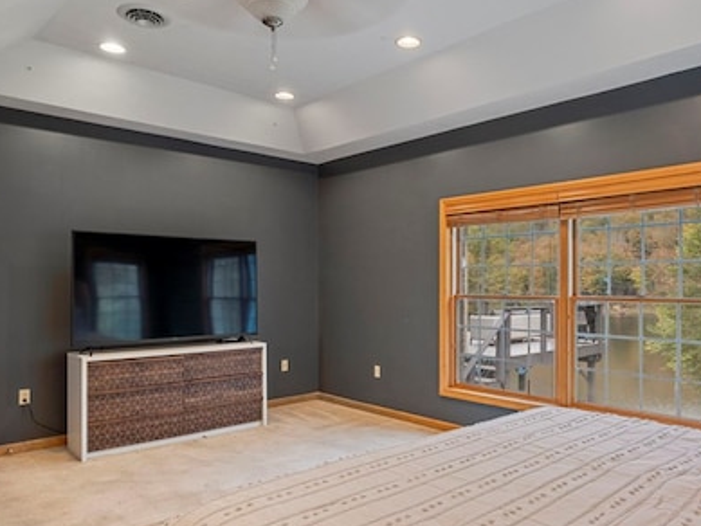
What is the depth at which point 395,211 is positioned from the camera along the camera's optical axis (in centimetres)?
527

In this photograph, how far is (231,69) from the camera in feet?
15.0

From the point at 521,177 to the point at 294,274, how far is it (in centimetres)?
275

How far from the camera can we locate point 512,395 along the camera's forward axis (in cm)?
433

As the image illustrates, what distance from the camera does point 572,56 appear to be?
3422mm

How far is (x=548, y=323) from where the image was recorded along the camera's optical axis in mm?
4168

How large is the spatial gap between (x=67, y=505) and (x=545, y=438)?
111 inches

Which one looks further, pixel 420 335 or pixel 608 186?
pixel 420 335

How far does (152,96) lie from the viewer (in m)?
4.80

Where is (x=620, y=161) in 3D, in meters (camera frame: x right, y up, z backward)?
(1.86, 0.70, -3.63)

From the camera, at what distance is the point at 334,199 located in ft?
19.7

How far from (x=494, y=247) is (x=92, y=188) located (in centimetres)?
341

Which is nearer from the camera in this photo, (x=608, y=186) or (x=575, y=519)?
(x=575, y=519)

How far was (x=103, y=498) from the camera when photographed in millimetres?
3484

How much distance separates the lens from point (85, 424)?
423 centimetres

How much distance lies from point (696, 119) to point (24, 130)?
4.86m

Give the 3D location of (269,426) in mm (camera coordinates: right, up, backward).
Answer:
(-711, -1483, -5087)

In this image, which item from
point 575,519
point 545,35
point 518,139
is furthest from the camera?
point 518,139

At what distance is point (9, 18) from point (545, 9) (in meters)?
3.12

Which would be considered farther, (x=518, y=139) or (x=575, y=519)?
(x=518, y=139)

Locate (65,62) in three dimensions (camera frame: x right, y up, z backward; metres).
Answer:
(-2.07, 1.47, -4.36)

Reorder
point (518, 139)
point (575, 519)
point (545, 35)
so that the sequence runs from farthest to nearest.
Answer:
point (518, 139) > point (545, 35) > point (575, 519)

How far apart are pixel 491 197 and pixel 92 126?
11.1 feet
